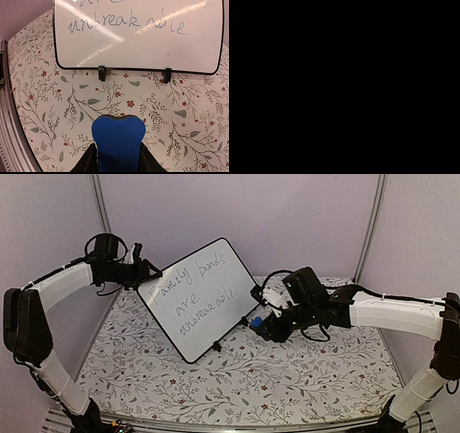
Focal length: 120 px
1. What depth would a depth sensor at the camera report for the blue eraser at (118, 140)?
7.6 cm
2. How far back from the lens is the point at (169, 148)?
22.1 cm
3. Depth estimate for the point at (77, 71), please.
30.5 cm
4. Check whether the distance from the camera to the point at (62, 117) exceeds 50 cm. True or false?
false
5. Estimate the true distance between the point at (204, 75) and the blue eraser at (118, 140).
32.0 cm
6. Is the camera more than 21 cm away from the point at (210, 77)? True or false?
true
